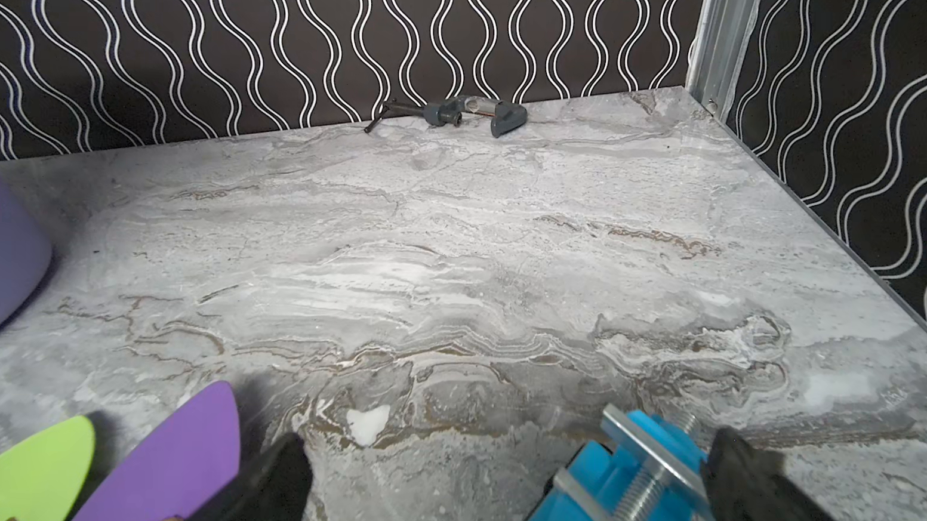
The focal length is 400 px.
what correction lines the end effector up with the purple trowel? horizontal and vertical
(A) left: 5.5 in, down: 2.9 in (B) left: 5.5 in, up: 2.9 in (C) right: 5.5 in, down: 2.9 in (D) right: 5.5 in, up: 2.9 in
A

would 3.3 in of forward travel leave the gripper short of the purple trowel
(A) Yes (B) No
B

